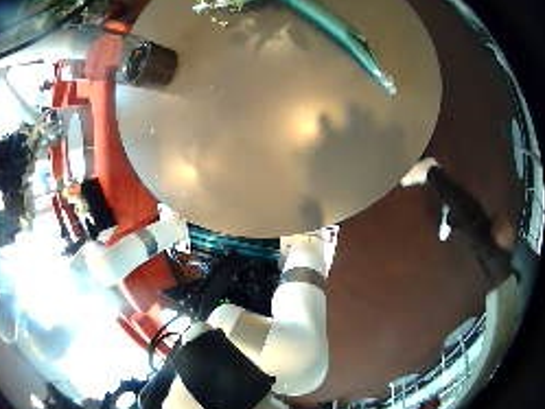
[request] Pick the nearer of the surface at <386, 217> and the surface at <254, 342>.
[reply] the surface at <254, 342>
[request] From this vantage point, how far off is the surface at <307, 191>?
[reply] 0.30 meters
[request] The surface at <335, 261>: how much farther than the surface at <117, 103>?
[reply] 0.85 meters
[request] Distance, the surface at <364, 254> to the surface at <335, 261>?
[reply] 0.22 meters
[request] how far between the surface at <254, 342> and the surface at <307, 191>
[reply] 0.26 meters
